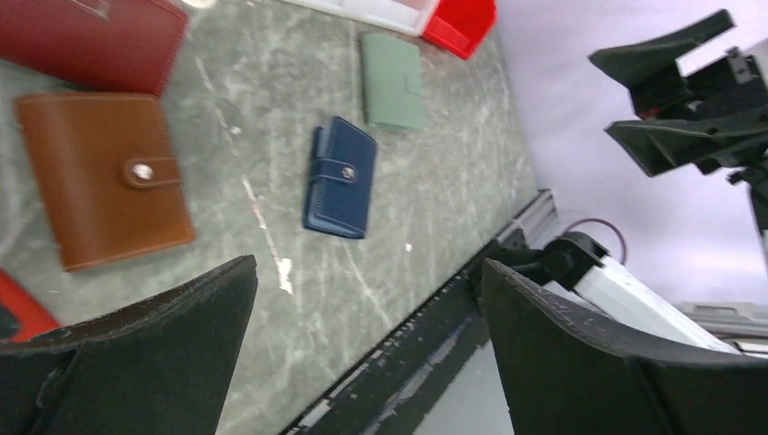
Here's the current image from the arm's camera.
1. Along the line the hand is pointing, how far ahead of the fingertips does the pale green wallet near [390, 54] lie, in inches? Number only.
13.8
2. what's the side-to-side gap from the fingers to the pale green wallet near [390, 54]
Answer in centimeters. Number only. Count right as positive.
1.2
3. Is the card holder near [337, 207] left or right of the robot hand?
left
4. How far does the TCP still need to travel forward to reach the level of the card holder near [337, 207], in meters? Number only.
0.161
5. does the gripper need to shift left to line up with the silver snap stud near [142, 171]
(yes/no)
Yes.
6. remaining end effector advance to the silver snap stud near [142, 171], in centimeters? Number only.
9.9
